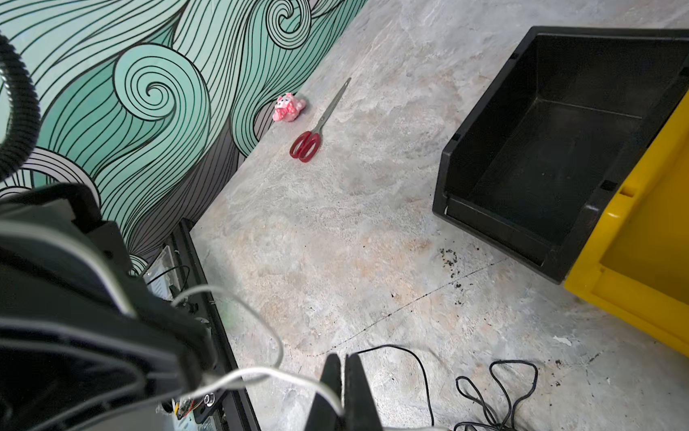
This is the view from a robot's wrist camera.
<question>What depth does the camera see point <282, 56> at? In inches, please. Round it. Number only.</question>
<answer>24</answer>
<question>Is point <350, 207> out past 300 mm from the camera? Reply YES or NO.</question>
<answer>YES</answer>
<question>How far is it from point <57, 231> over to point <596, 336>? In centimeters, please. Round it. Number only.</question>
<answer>32</answer>
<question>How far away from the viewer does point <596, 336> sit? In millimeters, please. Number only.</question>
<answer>211</answer>
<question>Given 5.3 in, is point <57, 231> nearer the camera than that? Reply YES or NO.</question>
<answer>YES</answer>
